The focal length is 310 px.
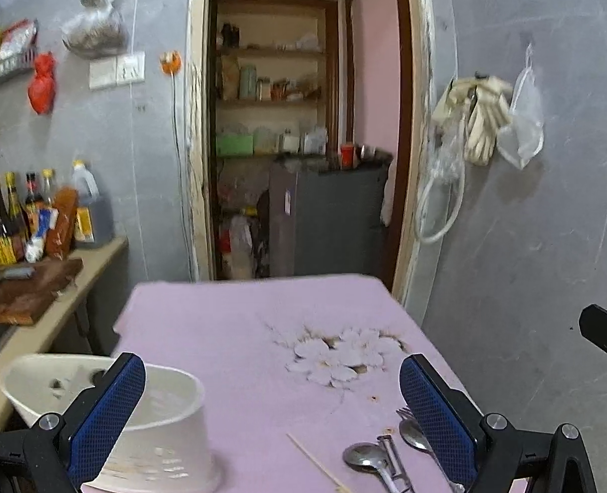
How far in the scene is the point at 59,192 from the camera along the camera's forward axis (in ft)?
2.173

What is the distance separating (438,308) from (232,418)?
3.186 feet

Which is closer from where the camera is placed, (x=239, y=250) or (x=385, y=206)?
(x=385, y=206)

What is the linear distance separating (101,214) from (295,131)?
66.32 inches

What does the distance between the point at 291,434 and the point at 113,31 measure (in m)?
0.946

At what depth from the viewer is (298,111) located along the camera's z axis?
2.105m

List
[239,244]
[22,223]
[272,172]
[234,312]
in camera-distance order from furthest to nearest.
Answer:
[239,244]
[272,172]
[22,223]
[234,312]

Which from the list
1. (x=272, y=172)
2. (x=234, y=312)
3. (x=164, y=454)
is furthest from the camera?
(x=272, y=172)

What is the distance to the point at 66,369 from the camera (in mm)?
195

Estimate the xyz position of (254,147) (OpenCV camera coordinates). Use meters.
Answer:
(-0.318, -0.675, 2.005)

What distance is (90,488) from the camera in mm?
173

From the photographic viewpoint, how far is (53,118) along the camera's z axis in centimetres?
62.9

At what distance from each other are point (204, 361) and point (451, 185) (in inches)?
35.76

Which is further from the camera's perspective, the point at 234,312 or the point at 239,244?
the point at 239,244

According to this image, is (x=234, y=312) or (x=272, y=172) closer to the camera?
(x=234, y=312)

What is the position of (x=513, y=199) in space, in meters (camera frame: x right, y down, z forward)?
(0.584, -0.138, 0.702)

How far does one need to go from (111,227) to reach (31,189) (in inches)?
11.91

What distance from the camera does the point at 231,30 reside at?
1.683 m

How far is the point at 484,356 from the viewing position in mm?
802

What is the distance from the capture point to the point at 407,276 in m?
1.095

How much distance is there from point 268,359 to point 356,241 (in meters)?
1.076

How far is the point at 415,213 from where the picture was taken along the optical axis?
101.1 cm

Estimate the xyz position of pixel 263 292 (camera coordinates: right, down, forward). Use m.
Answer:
(-0.073, 0.084, 0.561)
